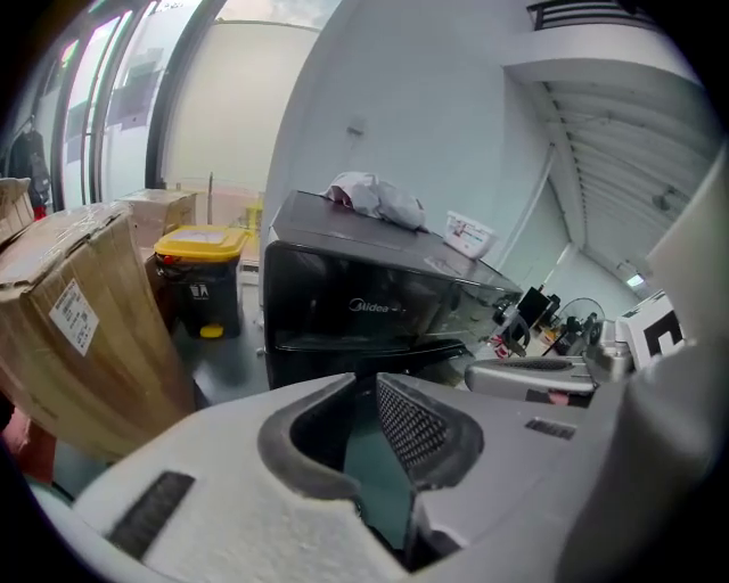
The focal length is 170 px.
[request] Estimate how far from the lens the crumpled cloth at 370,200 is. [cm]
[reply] It's about 39.5 centimetres away.
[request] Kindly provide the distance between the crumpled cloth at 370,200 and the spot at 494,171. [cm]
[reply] roughly 147.4 centimetres
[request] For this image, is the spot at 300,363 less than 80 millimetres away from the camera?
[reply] Nope.
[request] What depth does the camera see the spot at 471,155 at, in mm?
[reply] It's roughly 929 millimetres from the lens.
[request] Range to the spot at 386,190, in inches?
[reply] Approximately 15.9 inches.
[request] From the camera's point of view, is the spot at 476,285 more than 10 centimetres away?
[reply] Yep.
